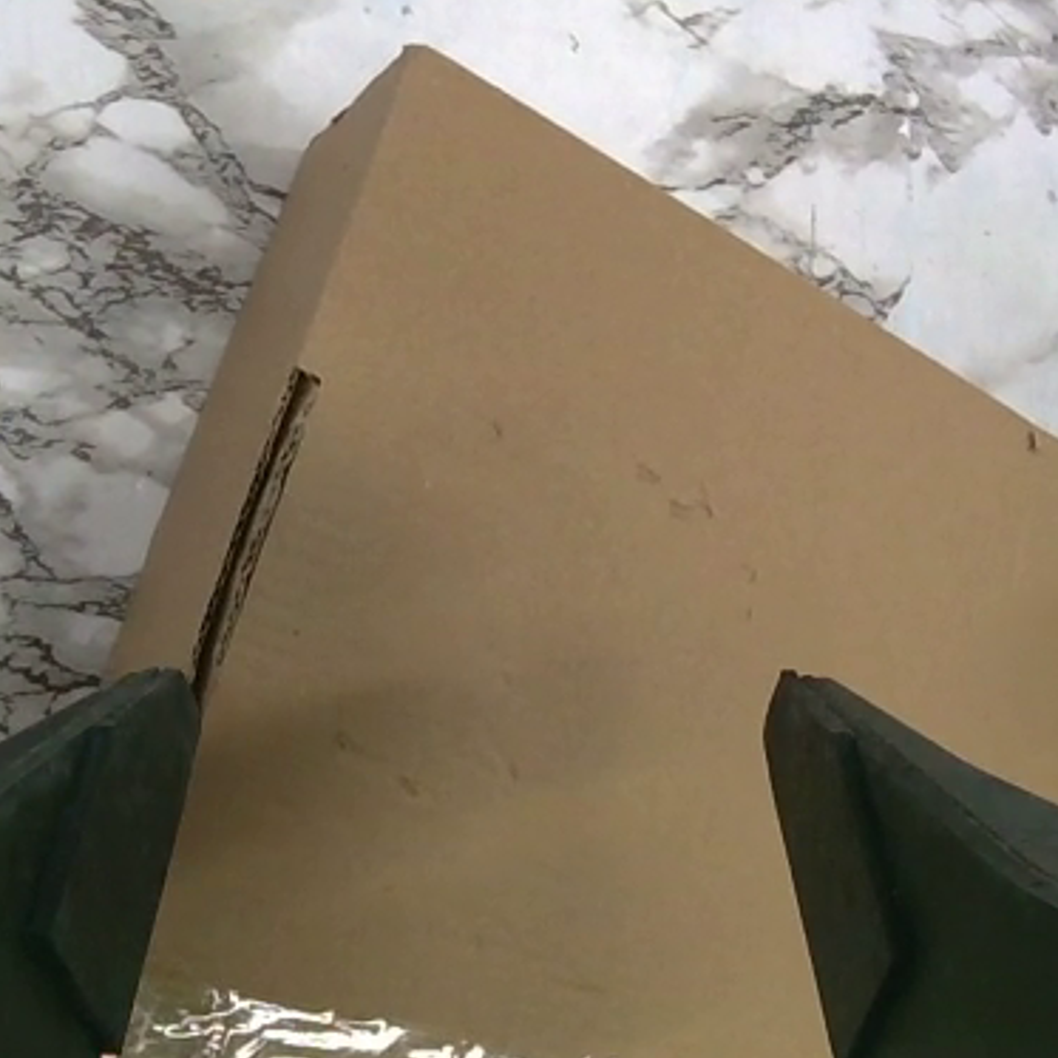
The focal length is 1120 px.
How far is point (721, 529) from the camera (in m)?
0.22
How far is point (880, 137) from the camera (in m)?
0.32
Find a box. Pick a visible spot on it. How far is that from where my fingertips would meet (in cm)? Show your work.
Where the fingertips would meet: at (477, 702), depth ≈ 14.9 cm
Box: at (585, 475), depth ≈ 20.2 cm
Ahead = object depth − fingertip depth = 20.2 − 14.9 = 5.3 cm
Right of the fingertips ≈ 1.7 cm
Down from the fingertips ≈ -3.4 cm
Distance = √(ahead² + right² + down²) = √(5.3² + 1.7² + (-3.4)²) = 6.5 cm
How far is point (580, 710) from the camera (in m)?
0.20
